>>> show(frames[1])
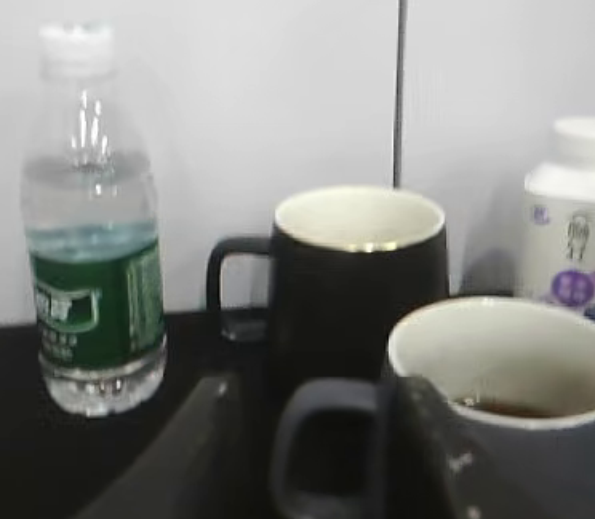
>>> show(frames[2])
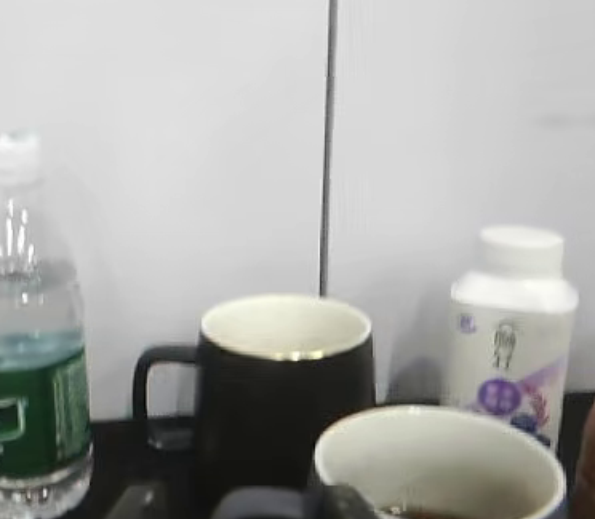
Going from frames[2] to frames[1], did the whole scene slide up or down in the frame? up
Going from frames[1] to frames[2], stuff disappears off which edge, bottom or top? bottom
